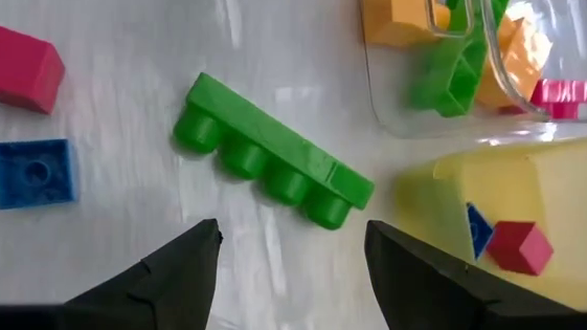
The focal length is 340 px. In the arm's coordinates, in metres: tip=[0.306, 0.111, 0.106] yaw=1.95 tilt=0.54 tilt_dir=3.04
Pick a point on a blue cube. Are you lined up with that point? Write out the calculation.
Blue cube: at (31, 174)
Spot straight below the gripper: (234, 226)
Gap right in the picture ≈ -0.107 m
Gap up in the picture ≈ 0.026 m
Picture right, in the arm's axes = (cos(yaw), sin(yaw)) = (cos(1.95), sin(1.95)) = (-0.370, 0.929)
Picture up, in the arm's axes = (-sin(yaw), cos(yaw)) = (-0.929, -0.370)
Move = gap right × picture right + gap up × picture up = -0.107 × (-0.370, 0.929) + 0.026 × (-0.929, -0.370) = (0.015, -0.109) m
Goal = tip + move = (0.306, 0.111) + (0.015, -0.109) = (0.321, 0.002) m
Distance to move = √(0.015² + (-0.109)²) = 0.110 m
Lined up (within 0.02 m)? 0.110 ≥ 0.02, so no
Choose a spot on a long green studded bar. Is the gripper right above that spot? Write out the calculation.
Long green studded bar: at (272, 152)
Spot straight below the gripper: (234, 226)
Gap right in the picture ≈ 0.015 m
Gap up in the picture ≈ 0.043 m
Picture right, in the arm's axes = (cos(yaw), sin(yaw)) = (cos(1.95), sin(1.95)) = (-0.370, 0.929)
Picture up, in the arm's axes = (-sin(yaw), cos(yaw)) = (-0.929, -0.370)
Move = gap right × picture right + gap up × picture up = 0.015 × (-0.370, 0.929) + 0.043 × (-0.929, -0.370) = (-0.045, -0.002) m
Goal = tip + move = (0.306, 0.111) + (-0.045, -0.002) = (0.261, 0.109) m
Distance to move = √((-0.045)² + (-0.002)²) = 0.045 m
Lined up (within 0.02 m)? 0.045 ≥ 0.02, so no
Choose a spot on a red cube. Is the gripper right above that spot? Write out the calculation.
Red cube: at (13, 65)
Spot straight below the gripper: (234, 226)
Gap right in the picture ≈ -0.115 m
Gap up in the picture ≈ 0.076 m
Picture right, in the arm's axes = (cos(yaw), sin(yaw)) = (cos(1.95), sin(1.95)) = (-0.370, 0.929)
Picture up, in the arm's axes = (-sin(yaw), cos(yaw)) = (-0.929, -0.370)
Move = gap right × picture right + gap up × picture up = -0.115 × (-0.370, 0.929) + 0.076 × (-0.929, -0.370) = (-0.028, -0.135) m
Goal = tip + move = (0.306, 0.111) + (-0.028, -0.135) = (0.278, -0.024) m
Distance to move = √((-0.028)² + (-0.135)²) = 0.138 m
Lined up (within 0.02 m)? 0.138 ≥ 0.02, so no
